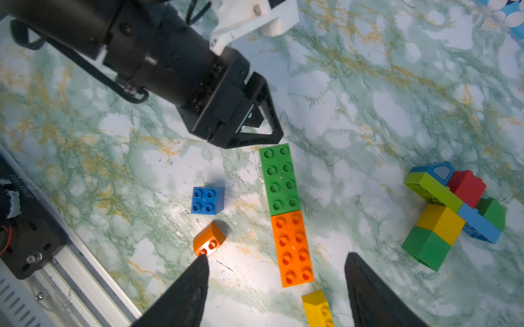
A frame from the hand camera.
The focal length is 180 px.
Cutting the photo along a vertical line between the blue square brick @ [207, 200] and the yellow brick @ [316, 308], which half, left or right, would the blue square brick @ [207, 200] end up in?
Left.
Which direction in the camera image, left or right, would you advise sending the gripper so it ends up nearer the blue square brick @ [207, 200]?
Left.
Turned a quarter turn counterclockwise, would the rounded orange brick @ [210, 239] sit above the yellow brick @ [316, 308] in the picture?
No.
